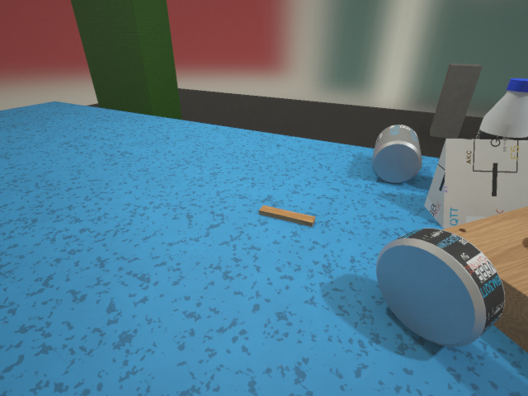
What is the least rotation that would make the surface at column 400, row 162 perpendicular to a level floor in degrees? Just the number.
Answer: 0
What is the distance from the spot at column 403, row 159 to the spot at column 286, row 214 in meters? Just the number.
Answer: 0.219
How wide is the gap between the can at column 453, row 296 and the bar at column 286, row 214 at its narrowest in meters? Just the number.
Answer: 0.117
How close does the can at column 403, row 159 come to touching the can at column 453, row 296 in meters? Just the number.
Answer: 0.235
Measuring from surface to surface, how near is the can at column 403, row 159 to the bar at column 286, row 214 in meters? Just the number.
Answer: 0.169
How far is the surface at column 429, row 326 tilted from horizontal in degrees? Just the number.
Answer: 90
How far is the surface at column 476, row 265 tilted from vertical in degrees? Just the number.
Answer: 62
